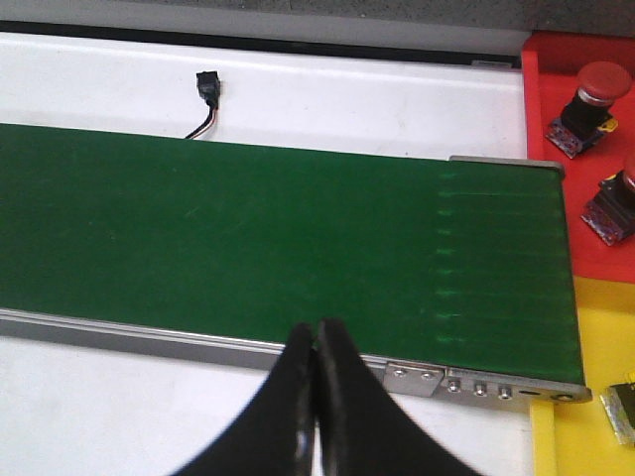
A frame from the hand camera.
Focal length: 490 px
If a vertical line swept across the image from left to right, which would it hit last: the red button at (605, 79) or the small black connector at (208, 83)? the red button
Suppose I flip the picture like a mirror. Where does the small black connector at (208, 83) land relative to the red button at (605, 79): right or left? right
